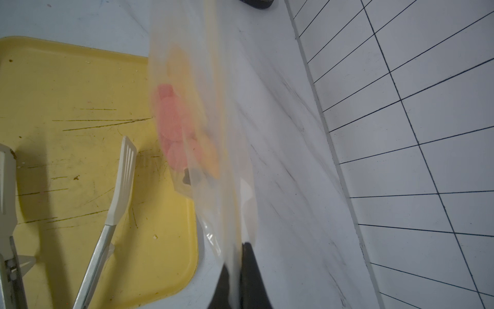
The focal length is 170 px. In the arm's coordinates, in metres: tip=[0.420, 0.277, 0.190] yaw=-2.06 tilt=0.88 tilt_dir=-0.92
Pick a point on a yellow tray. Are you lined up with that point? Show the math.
Yellow tray: at (74, 91)
Spot straight below the gripper: (186, 229)
Error right in the picture ~ -0.158 m
Error up in the picture ~ 0.159 m
Picture right, in the arm's axes = (cos(yaw), sin(yaw)) = (cos(-2.06), sin(-2.06)) = (-0.470, -0.883)
Picture up, in the arm's axes = (-sin(yaw), cos(yaw)) = (0.883, -0.470)
Move = error right * picture right + error up * picture up = -0.158 * (-0.470, -0.883) + 0.159 * (0.883, -0.470) = (0.215, 0.065) m
Goal = tip + move = (0.420, 0.277) + (0.215, 0.065) = (0.635, 0.342) m
Length of the move = sqrt(0.215**2 + 0.065**2) = 0.225 m
Lined up (within 0.02 m)? 0.225 >= 0.02, so no
